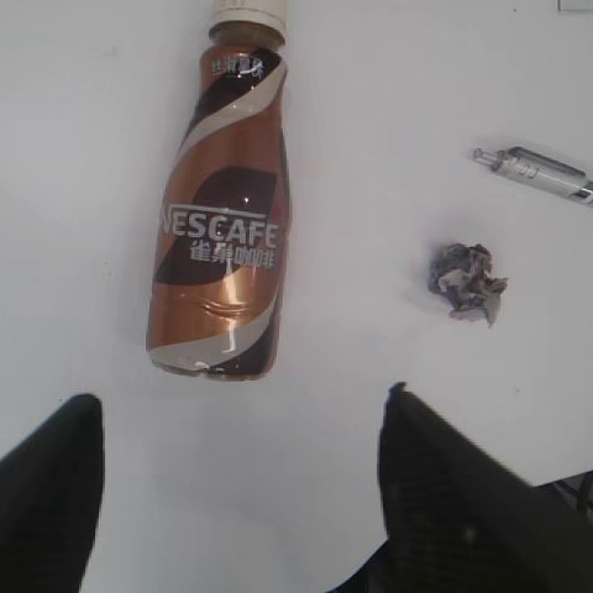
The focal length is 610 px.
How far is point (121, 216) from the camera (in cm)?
29.1
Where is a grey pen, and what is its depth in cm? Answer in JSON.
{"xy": [521, 166], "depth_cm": 30.2}
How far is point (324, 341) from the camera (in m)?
0.307
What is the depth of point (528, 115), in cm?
31.0
